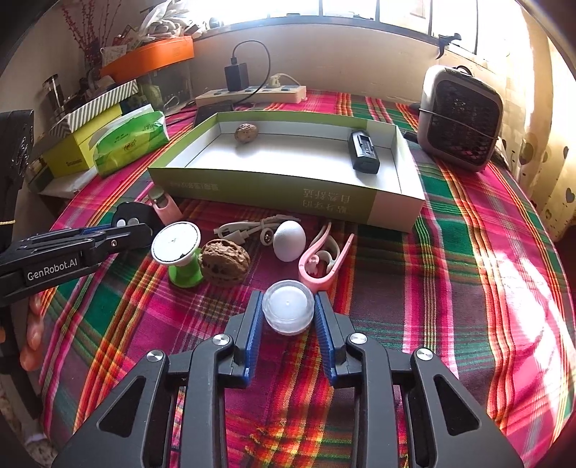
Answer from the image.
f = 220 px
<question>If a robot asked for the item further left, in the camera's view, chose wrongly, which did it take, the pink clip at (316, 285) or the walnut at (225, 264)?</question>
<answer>The pink clip.</answer>
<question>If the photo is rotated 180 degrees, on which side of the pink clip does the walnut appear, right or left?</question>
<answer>Right.</answer>
